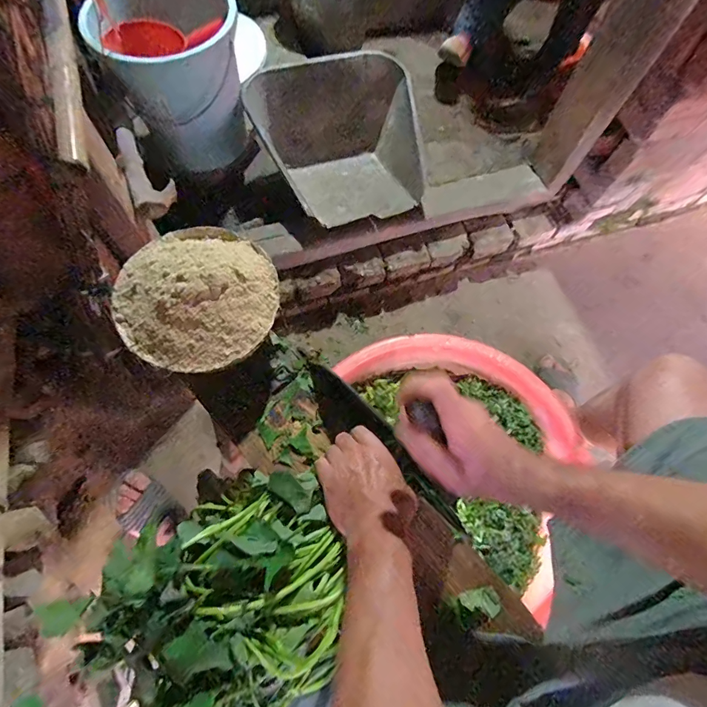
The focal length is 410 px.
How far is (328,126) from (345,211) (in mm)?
341

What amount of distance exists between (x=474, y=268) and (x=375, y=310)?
305mm

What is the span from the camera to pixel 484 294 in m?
1.170

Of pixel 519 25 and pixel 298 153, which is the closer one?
pixel 298 153

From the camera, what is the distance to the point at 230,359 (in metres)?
0.487

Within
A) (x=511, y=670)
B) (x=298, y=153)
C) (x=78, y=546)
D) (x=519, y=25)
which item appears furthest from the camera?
(x=519, y=25)

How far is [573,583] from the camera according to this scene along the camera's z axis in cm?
48.4

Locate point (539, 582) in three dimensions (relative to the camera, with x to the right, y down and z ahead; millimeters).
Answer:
(349, 428, 772)

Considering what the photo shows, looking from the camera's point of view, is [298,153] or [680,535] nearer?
[680,535]

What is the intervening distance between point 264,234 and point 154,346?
2.152 feet

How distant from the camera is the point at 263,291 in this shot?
1.686ft

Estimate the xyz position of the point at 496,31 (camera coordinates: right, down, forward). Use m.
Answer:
(0.489, -1.102, 1.415)

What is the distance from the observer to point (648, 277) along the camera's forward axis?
1185 mm

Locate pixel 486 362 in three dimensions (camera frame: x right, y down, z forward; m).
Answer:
(0.285, 0.020, 0.885)

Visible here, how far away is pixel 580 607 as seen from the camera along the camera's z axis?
0.470 metres

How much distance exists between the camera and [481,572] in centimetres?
48.7

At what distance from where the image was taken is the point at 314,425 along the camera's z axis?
21.44 inches

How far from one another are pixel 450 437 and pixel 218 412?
315mm

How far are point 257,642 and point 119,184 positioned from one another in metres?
0.770

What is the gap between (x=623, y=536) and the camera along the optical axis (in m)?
0.329

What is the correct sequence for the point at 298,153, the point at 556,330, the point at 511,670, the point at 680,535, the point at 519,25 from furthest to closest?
the point at 519,25, the point at 298,153, the point at 556,330, the point at 511,670, the point at 680,535

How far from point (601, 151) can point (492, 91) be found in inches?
25.40

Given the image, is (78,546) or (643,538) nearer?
(643,538)
